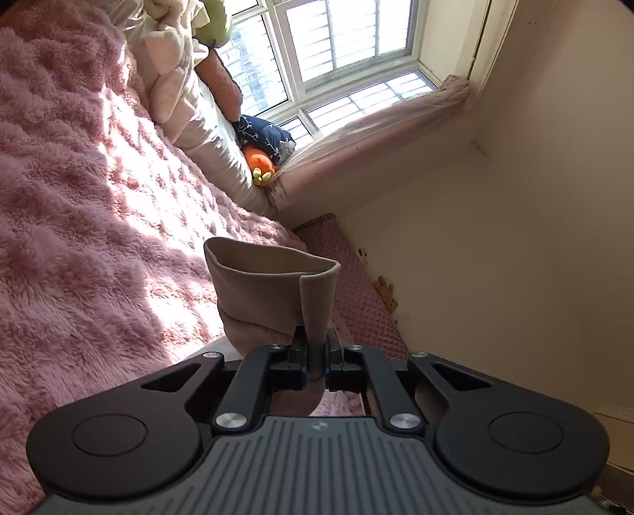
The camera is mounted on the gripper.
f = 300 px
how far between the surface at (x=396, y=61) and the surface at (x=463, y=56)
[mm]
Approx. 663 mm
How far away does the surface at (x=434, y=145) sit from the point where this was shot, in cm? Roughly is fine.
Approx. 208 cm
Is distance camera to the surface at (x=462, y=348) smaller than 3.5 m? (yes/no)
Yes
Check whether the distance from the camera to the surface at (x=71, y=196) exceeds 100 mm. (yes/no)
Yes
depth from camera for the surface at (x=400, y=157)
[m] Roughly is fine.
Approx. 1.97 m
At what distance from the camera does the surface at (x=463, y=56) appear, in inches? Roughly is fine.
Approx. 57 in
